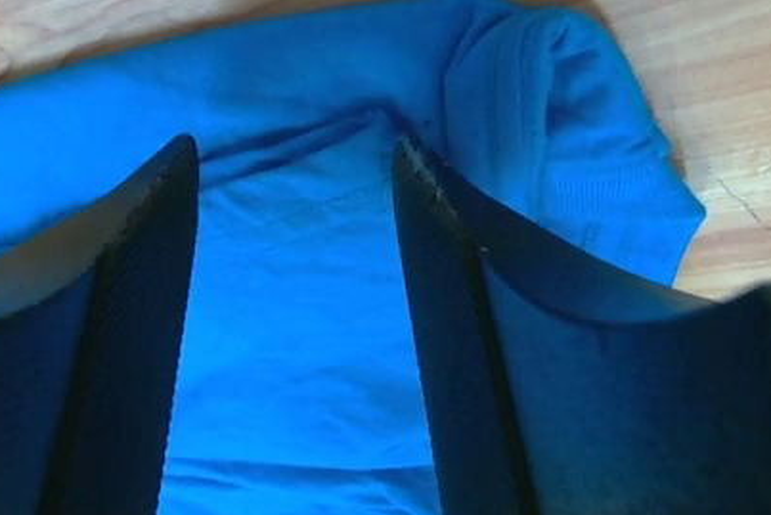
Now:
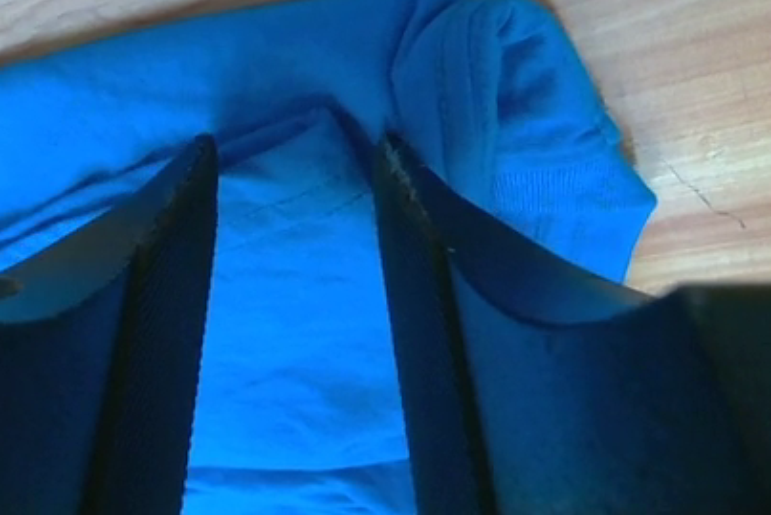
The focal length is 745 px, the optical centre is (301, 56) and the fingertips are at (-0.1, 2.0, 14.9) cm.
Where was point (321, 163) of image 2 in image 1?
[376, 162]
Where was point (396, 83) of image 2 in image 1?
[448, 90]
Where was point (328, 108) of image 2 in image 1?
[384, 110]
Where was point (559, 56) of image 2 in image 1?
[612, 68]
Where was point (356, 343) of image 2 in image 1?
[401, 342]
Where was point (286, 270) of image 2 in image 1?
[337, 267]
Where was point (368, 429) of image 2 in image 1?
[411, 430]
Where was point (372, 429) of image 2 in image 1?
[414, 430]
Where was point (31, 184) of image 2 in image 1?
[93, 177]
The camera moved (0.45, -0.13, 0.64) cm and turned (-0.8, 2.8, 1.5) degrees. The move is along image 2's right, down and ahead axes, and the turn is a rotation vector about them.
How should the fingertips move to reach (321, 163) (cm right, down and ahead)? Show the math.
In image 1: (376, 162)
Lens distortion: small
Corrected for the turn = (376, 162) rotated by (0.8, -2.8, -1.5) degrees = (342, 150)
Disparity in x = 342 − 321 = 21 px
Pixels from centre = 342 − 301 = 41 px
Depth = (focal length × move right − pixels from centre × move ahead) ÷ disparity = (745 × 0.45 − 41 × 0.64) ÷ 21 = (335.25 − 26.24) ÷ 21 = 309.01 ÷ 21 = 14.7 cm
Right of the camera = (x − centre x) × depth ÷ focal length = (321 − 301) × 14.7 ÷ 745 = 0.4 cm
Down from the camera = (y − centre y) × depth ÷ focal length = (163 − 56) × 14.7 ÷ 745 = 2.1 cm
From the fingertips = (right, down, depth) − fingertips = (0.4, 2.1, 14.7) − (-0.1, 2.0, 14.9) = (0.5, 0.1, -0.2) cm
Between the fingers? yes
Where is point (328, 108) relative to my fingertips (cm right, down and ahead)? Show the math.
In image 1: (384, 110)
Lens distortion: small
Corrected for the turn = (384, 110) rotated by (0.8, -2.8, -1.5) degrees = (348, 98)
Disparity in x = 348 − 328 = 20 px
Pixels from centre = 348 − 301 = 47 px
Depth = (focal length × move right − pixels from centre × move ahead) ÷ disparity = (745 × 0.45 − 47 × 0.64) ÷ 20 = (335.25 − 30.08) ÷ 20 = 305.17 ÷ 20 = 15.3 cm
Right of the camera = (x − centre x) × depth ÷ focal length = (328 − 301) × 15.3 ÷ 745 = 0.6 cm
Down from the camera = (y − centre y) × depth ÷ focal length = (108 − 56) × 15.3 ÷ 745 = 1.1 cm
From the fingertips = (right, down, depth) − fingertips = (0.6, 1.1, 15.3) − (-0.1, 2.0, 14.9) = (0.7, -0.9, 0.4) cm
Between the fingers? maybe
